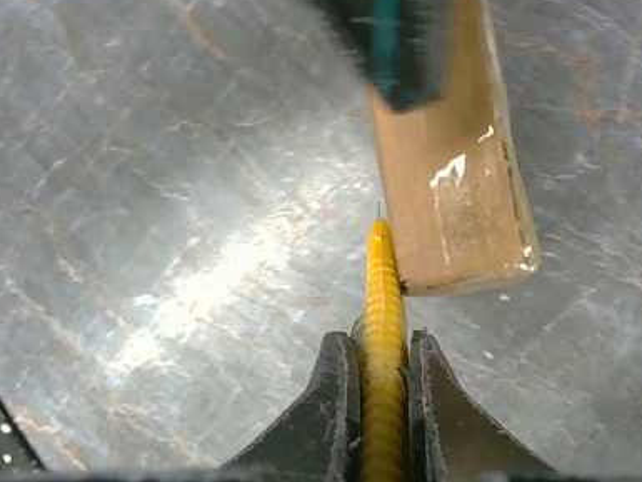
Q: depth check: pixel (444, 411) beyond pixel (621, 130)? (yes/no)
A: no
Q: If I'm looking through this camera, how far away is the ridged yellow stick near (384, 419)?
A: I'd estimate 115 mm.
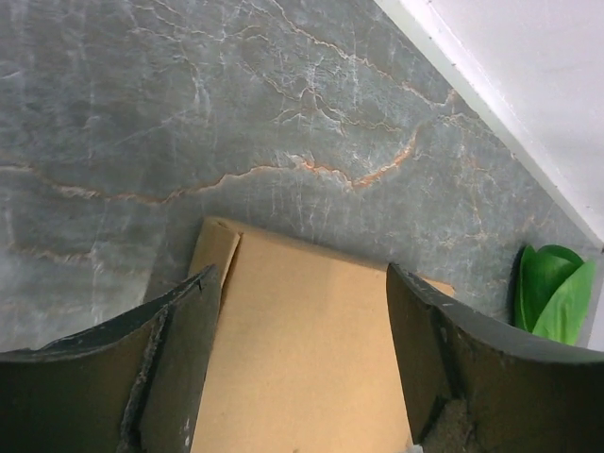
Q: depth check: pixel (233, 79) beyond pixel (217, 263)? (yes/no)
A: yes
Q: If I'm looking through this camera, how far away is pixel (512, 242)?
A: I'd estimate 430 mm.
